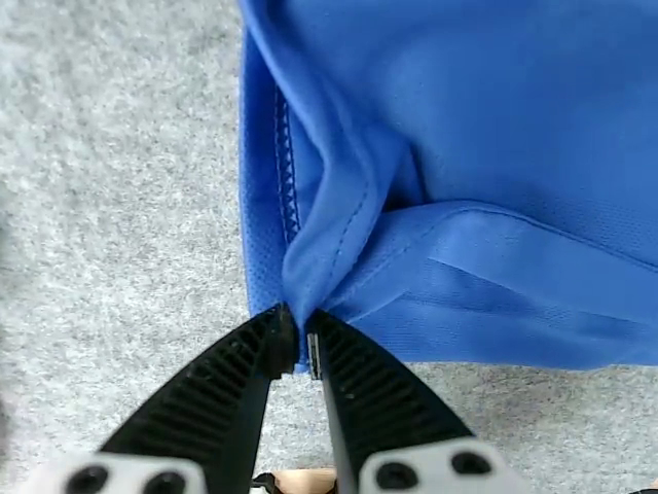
1. Quick one: the spot at pixel x=70, y=133 nearer the lens than the spot at pixel x=184, y=285? Reply YES or NO.
YES
2. distance camera the spot at pixel x=222, y=310
Roughly 19.4 cm
3. How far do you reckon the spot at pixel x=167, y=66 is from the spot at pixel x=520, y=433?
Roughly 22.8 cm
4. So how far away from us is the spot at pixel x=167, y=66 in this picture?
Roughly 14.2 cm
5. Less than 44 cm from the camera: is that where the spot at pixel x=520, y=433 is? Reply YES or NO.
YES
6. Distance of the spot at pixel x=70, y=133 relative to the spot at pixel x=151, y=66?
Roughly 3.7 cm
